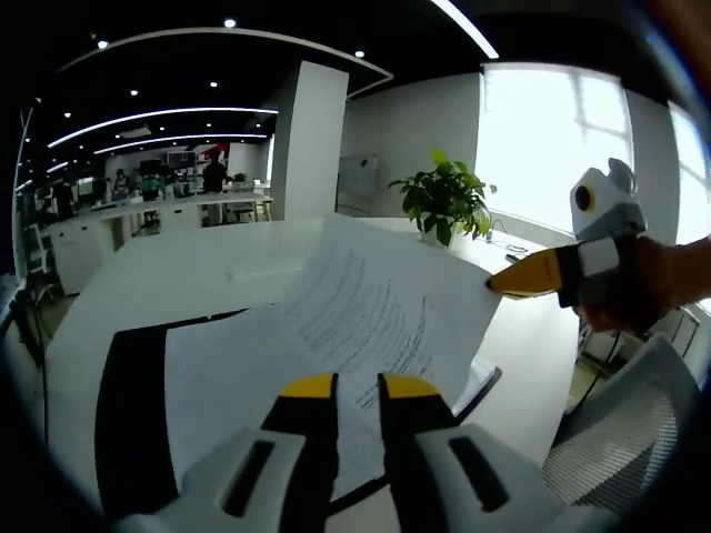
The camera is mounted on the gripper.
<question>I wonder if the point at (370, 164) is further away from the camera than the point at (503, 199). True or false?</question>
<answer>true</answer>
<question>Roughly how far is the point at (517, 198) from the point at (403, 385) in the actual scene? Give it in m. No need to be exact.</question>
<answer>2.4</answer>
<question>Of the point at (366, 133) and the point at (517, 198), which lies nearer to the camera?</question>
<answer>point at (517, 198)</answer>
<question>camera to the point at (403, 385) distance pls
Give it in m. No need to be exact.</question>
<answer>0.1</answer>
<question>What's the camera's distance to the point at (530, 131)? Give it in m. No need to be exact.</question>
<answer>1.5</answer>
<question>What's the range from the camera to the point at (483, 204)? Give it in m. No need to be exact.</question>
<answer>0.8</answer>
